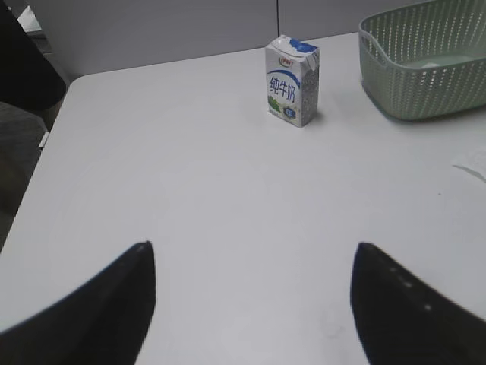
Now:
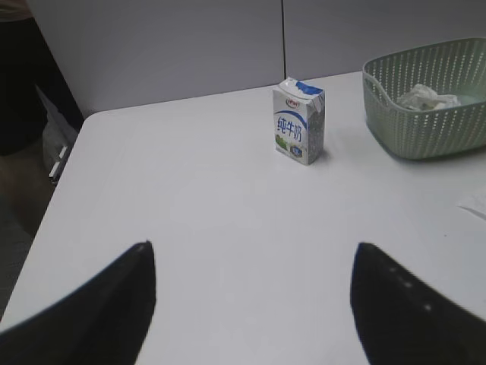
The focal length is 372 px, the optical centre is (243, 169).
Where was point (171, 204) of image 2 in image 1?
[162, 167]
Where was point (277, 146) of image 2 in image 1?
[270, 108]
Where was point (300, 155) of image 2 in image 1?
[293, 117]
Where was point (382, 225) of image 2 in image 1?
[375, 185]
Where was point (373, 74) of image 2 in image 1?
[369, 31]
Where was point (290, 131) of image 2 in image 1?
[283, 92]
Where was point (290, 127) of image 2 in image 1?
[283, 87]
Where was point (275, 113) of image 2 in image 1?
[267, 73]
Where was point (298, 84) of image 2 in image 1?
[291, 42]
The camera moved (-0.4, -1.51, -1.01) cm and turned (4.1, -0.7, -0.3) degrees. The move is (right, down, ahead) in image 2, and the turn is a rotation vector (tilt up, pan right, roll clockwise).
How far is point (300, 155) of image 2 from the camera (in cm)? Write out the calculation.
In image 1: (293, 117)
Lens distortion: small
With the camera's turn undone = (293, 117) rotated by (-4.1, 0.7, 0.3) degrees = (297, 144)
Disparity in y = 144 - 155 = -11 px
Pixels from centre = 144 - 169 = -25 px
Depth = (focal length * move down - pixels from centre * move ahead) / disparity = (372 * (-1.51) - (-25) * (-1.01)) / (-11) = (-561.72 - 25.25) / (-11) = -586.97 / (-11) = 53.4 cm
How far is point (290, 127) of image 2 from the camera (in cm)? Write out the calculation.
In image 1: (283, 87)
Lens distortion: small
With the camera's turn undone = (283, 87) rotated by (-4.1, 0.7, 0.3) degrees = (287, 115)
Disparity in y = 115 - 127 = -12 px
Pixels from centre = 115 - 169 = -54 px
Depth = (focal length * move down - pixels from centre * move ahead) / disparity = (372 * (-1.51) - (-54) * (-1.01)) / (-12) = (-561.72 - 54.54) / (-12) = -616.26 / (-12) = 51.4 cm
